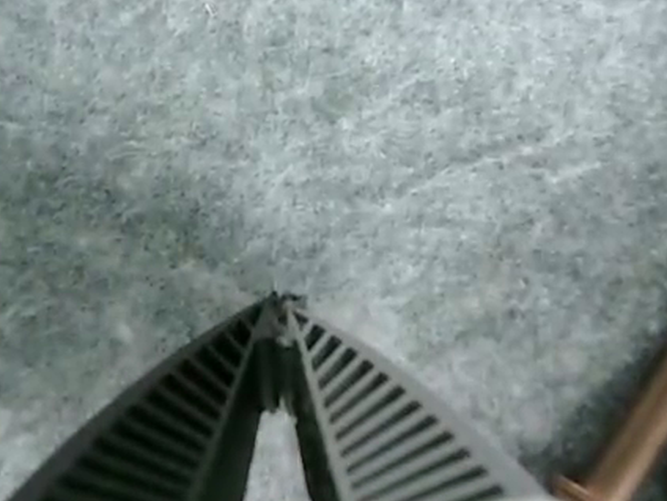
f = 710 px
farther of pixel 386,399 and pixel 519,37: pixel 519,37
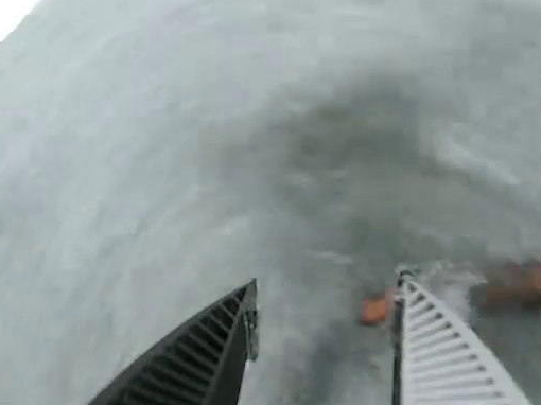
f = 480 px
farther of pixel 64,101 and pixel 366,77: pixel 64,101
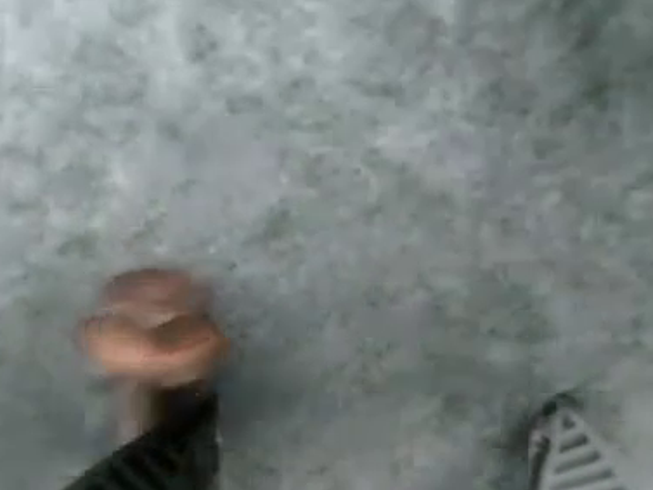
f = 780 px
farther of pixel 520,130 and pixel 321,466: pixel 321,466
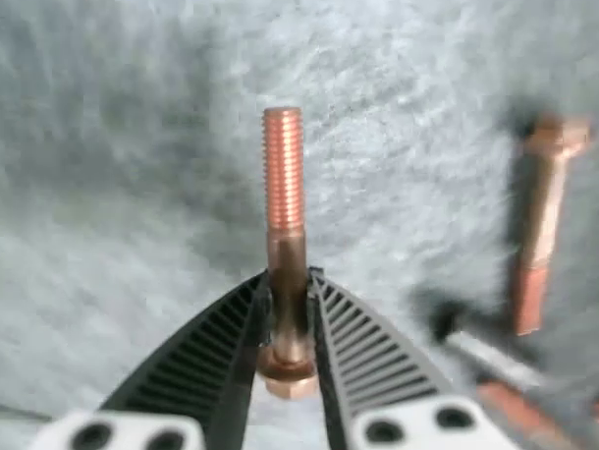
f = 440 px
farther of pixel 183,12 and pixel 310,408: pixel 310,408
